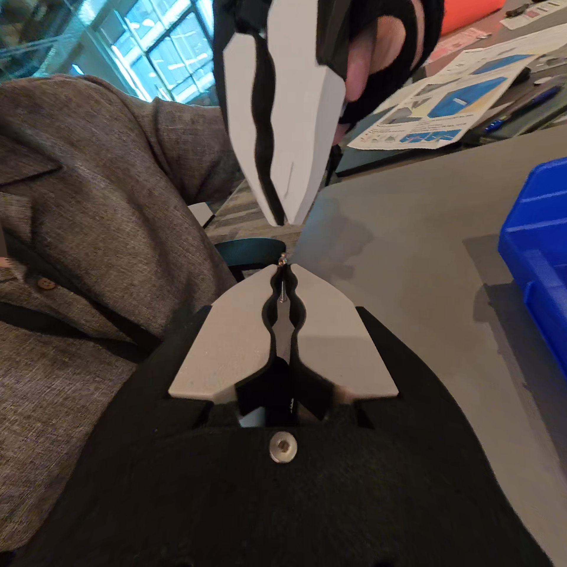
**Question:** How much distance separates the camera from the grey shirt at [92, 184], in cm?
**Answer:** 26.3cm

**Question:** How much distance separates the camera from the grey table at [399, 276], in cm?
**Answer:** 28.9cm

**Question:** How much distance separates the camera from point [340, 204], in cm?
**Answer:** 45.5cm

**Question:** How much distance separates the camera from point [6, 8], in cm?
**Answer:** 295.7cm

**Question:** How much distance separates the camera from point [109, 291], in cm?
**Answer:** 23.9cm

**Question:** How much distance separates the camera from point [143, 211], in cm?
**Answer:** 29.8cm

